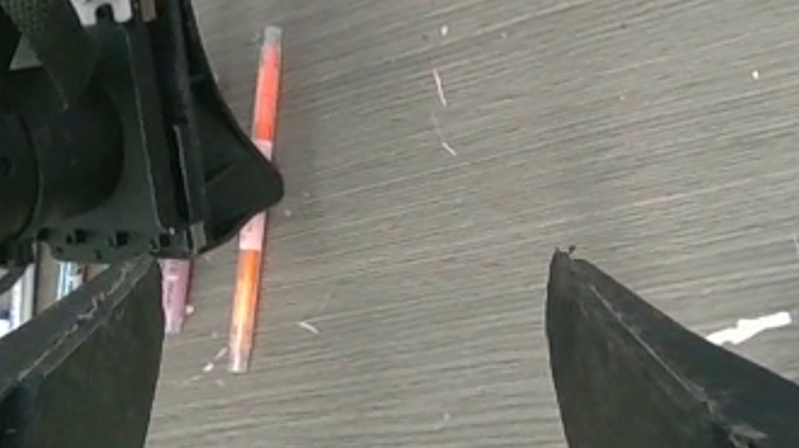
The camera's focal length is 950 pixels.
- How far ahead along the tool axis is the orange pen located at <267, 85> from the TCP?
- 0.215 m.
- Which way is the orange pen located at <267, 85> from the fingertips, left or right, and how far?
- Left by 0.039 m.
